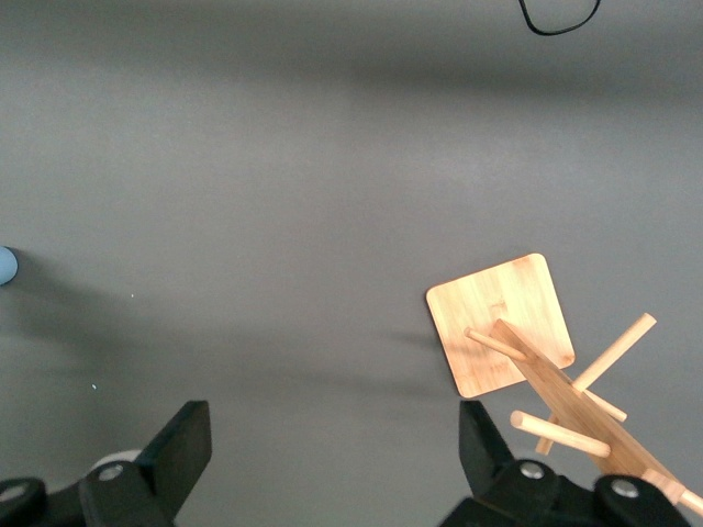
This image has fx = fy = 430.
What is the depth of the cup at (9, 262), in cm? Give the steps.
True size ≈ 4.6 cm
Opposite edges: (9, 248), (9, 281)
Apparent size = 281 − 248 = 33 px
Depth = focal length × true size ÷ apparent size = 430 × 4.6 ÷ 33 = 59.9 cm
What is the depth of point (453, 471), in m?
0.596
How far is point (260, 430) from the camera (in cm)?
60.6
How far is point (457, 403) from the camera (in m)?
0.584
